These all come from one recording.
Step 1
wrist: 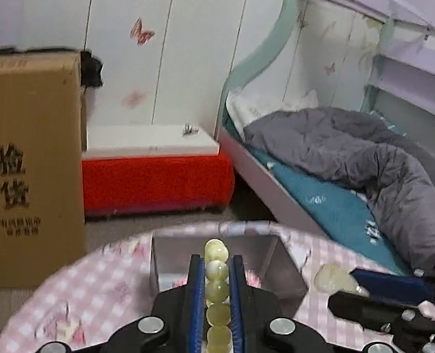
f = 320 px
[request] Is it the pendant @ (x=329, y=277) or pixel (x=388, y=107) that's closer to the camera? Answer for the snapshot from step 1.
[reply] The pendant @ (x=329, y=277).
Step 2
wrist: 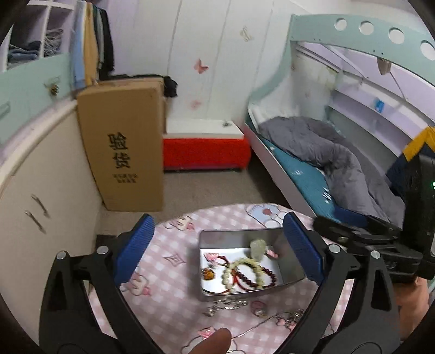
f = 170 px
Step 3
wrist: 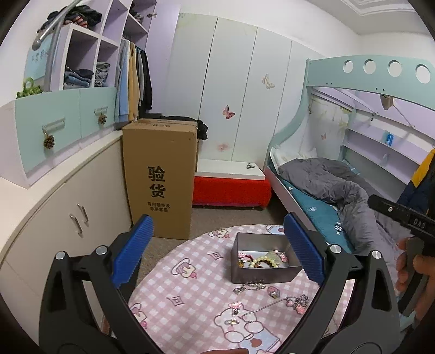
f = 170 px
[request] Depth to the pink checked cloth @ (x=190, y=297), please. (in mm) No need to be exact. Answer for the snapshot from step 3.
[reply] 243 millimetres.
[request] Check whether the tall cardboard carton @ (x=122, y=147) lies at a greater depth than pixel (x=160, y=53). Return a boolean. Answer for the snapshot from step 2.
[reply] False
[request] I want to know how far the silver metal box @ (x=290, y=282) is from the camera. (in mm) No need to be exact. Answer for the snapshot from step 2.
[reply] 168 millimetres.
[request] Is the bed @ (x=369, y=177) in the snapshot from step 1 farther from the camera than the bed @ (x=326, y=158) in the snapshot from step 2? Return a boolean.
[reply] True
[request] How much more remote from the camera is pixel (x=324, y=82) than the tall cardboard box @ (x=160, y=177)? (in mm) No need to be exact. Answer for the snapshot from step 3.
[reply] 195 millimetres.
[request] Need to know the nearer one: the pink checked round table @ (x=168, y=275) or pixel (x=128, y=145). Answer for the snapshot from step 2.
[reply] The pink checked round table @ (x=168, y=275).
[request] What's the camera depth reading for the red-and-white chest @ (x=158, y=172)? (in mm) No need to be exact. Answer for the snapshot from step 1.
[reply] 1435 millimetres.
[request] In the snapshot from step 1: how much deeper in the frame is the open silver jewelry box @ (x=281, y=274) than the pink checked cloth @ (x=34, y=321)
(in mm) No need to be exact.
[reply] 79 millimetres.
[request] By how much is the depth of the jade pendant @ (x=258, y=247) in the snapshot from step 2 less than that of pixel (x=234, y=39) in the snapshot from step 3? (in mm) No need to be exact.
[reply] 972 millimetres.
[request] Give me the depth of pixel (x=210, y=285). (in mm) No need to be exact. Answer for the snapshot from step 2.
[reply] 210 millimetres.
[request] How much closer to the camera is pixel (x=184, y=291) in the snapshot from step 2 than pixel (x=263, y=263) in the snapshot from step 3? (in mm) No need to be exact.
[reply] 136 millimetres.
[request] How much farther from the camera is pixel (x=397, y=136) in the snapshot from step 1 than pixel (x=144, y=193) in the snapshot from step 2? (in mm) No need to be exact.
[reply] 520 millimetres.
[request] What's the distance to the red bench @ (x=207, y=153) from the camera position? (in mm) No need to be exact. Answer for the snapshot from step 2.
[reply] 1358 millimetres.
